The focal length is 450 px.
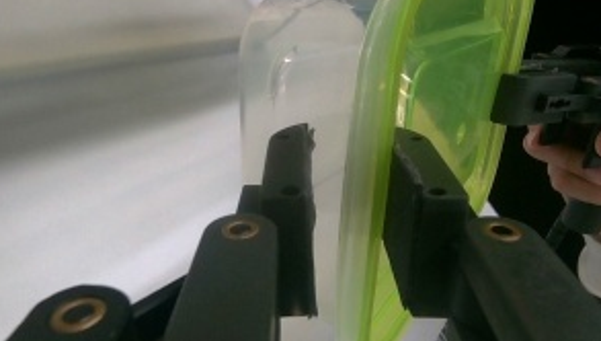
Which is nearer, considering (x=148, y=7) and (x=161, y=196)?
(x=161, y=196)

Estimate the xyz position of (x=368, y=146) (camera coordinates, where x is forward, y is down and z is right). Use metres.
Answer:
(0.096, -0.005, 0.015)

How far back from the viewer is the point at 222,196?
0.935ft

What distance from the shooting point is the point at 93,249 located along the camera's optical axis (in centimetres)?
21.7

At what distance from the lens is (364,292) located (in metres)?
0.105

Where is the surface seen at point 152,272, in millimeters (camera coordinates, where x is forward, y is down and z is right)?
(231, 52, -76)

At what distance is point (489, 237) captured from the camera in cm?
7.5

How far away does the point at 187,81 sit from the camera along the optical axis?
0.311 m

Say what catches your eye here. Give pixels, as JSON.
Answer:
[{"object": "lid", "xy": [435, 62]}]

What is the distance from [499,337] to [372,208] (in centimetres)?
4.3

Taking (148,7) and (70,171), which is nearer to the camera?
(70,171)

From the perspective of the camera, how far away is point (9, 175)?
208 millimetres

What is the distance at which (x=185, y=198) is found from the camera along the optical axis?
0.873 feet

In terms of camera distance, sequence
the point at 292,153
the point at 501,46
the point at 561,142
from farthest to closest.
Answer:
the point at 561,142 → the point at 501,46 → the point at 292,153

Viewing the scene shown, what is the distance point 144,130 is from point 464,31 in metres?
0.186

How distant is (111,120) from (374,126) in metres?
0.205

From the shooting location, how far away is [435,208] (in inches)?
3.16

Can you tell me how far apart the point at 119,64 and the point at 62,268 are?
0.132 m
